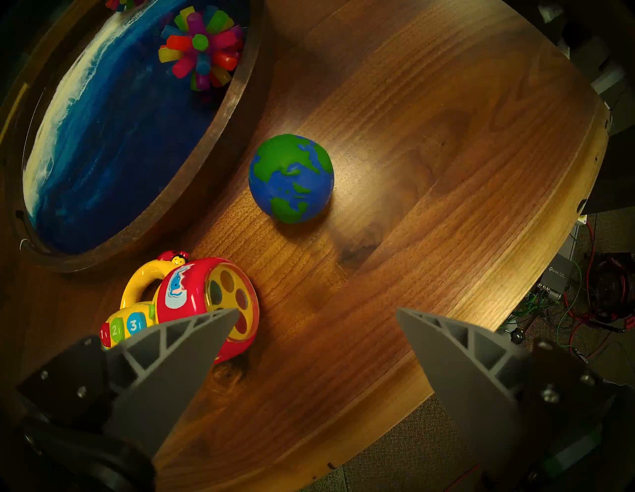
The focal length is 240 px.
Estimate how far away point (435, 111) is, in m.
0.206
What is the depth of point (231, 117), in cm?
17.5
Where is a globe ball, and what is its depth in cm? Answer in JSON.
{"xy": [291, 179], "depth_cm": 15.2}
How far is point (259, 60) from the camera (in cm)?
18.1
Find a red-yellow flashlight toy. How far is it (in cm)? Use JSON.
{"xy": [196, 302], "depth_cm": 14.3}
